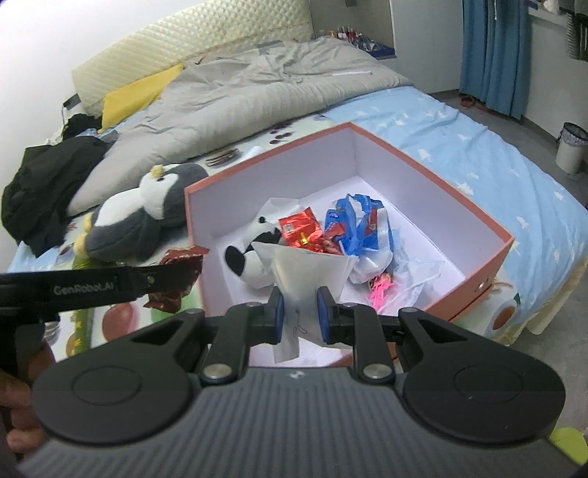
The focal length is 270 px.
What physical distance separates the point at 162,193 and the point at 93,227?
17.7 centimetres

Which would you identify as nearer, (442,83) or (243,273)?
(243,273)

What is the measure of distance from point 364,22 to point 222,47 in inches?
42.76

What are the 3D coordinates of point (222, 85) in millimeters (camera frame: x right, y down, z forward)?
(-312, -583, 979)

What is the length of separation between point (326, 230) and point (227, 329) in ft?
1.10

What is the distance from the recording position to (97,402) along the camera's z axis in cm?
3.6

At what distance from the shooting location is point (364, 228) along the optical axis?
0.34 metres

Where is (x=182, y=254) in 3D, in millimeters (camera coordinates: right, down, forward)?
(-91, 21, 199)

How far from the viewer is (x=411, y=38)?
146.2 centimetres

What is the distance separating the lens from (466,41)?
4.889ft

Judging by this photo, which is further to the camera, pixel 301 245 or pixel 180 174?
pixel 180 174

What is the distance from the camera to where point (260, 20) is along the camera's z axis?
148.9 centimetres

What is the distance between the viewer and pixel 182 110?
852mm

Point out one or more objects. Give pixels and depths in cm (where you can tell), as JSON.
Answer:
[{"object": "grey duvet", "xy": [250, 92], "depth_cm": 73.2}, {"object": "bin", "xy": [570, 147]}, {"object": "blue-and-white plastic bag", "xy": [353, 224], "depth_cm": 34.4}, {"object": "white translucent pouch", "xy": [305, 268], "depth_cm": 14.8}, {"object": "small panda plush", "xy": [250, 261], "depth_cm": 35.9}]

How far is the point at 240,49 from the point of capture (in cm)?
159.2

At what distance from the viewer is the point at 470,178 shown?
461 mm

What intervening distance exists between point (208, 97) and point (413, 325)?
3.345ft

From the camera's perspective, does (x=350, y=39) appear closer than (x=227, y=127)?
No
